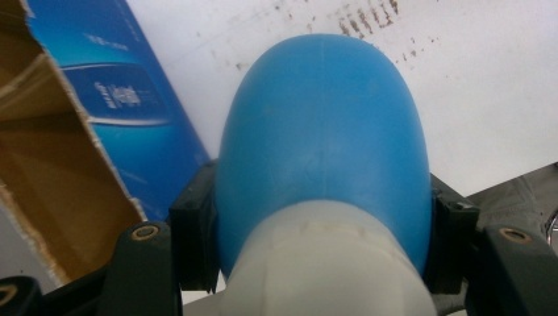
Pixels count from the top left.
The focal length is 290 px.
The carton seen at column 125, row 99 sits 24.1 centimetres from the camera.
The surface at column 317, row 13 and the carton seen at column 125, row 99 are 21.6 centimetres apart.
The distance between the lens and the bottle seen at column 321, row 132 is 7.2 centimetres.
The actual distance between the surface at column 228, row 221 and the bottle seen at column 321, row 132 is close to 3.4 centimetres.
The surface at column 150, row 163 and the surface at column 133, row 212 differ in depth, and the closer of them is the surface at column 150, row 163.
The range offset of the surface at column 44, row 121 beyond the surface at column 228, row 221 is 18.9 centimetres.
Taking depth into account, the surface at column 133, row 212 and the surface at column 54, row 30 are 19.6 centimetres apart.
